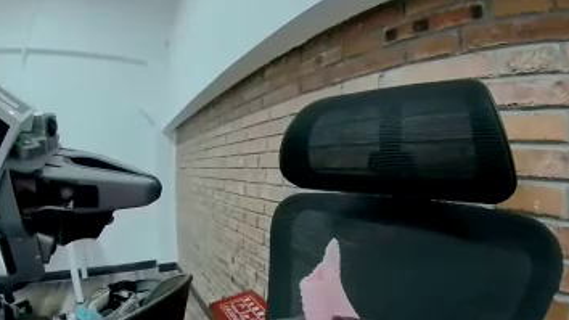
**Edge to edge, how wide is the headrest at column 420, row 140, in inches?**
6.8 inches

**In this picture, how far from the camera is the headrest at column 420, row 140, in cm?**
33.3 centimeters

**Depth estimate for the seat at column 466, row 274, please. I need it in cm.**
34.2 centimeters

